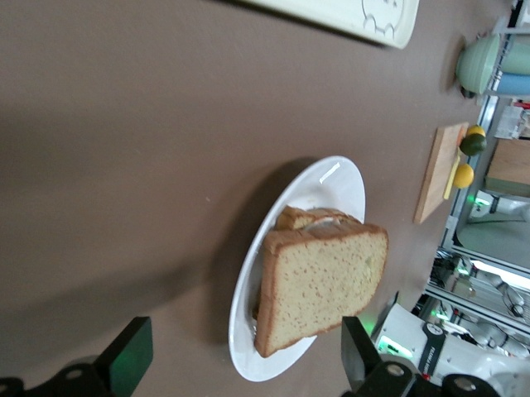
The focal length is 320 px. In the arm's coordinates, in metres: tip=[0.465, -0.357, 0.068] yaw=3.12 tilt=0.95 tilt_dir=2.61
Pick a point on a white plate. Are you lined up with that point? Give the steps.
White plate: pixel (330, 184)
Going straight down, the gripper lands at: (161, 265)
Offset right in the picture ≈ 0.176 m
Offset up in the picture ≈ -0.002 m
Picture right, in the arm's axes = (cos(yaw), sin(yaw)) = (cos(3.12), sin(3.12)) = (-1.000, 0.022)
Picture up, in the arm's axes = (-sin(yaw), cos(yaw)) = (-0.022, -1.000)
Move = offset right * picture right + offset up * picture up = 0.176 * (-1.000, 0.022) + (-0.002) * (-0.022, -1.000) = (-0.176, 0.006) m
Goal = tip + move = (0.465, -0.357) + (-0.176, 0.006) = (0.289, -0.351) m
Distance to move = sqrt((-0.176)^2 + 0.006^2) = 0.176 m
Lined up (within 0.02 m)? 0.176 >= 0.02, so no
